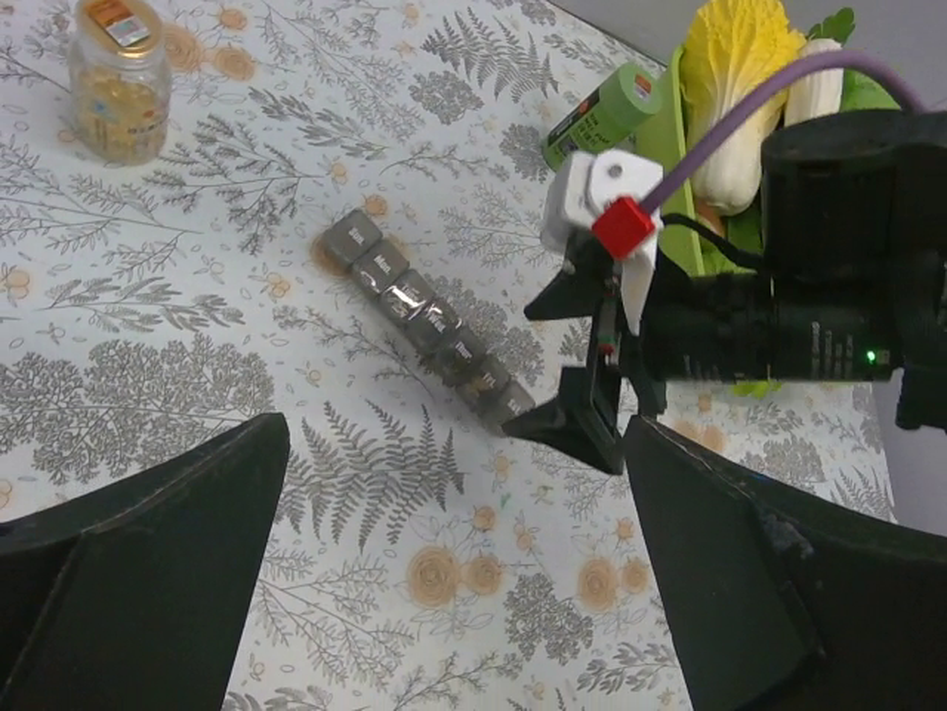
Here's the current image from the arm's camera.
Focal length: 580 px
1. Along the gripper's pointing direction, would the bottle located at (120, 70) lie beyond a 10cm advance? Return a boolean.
true
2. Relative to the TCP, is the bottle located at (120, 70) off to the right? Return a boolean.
false
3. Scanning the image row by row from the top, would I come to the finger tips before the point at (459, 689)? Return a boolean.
true
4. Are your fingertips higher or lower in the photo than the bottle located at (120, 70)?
lower
